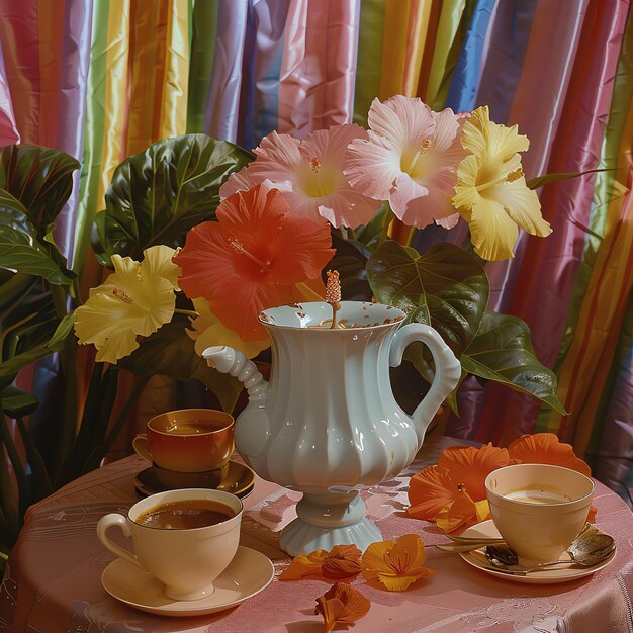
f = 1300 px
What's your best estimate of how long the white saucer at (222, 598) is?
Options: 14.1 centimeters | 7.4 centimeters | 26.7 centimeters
14.1 centimeters
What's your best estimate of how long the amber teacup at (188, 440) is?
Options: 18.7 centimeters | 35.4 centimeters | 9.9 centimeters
9.9 centimeters
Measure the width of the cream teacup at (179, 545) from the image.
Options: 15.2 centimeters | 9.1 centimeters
9.1 centimeters
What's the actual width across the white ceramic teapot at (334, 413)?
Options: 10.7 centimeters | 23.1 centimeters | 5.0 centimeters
23.1 centimeters
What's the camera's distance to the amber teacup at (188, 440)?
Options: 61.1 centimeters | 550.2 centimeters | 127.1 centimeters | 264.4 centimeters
127.1 centimeters
